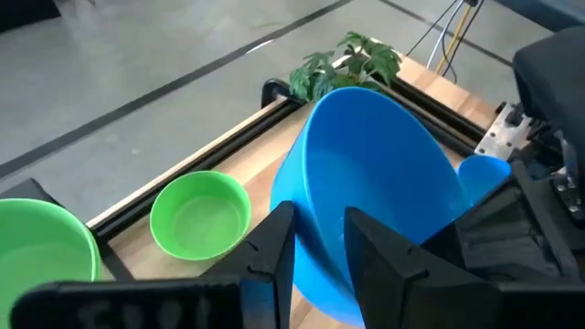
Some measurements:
The gripper's remaining advance to be level with the green bowl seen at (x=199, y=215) is 0.256 meters.
Measured sideways from the fingers, the position of the green bowl is 0.140 meters to the left.
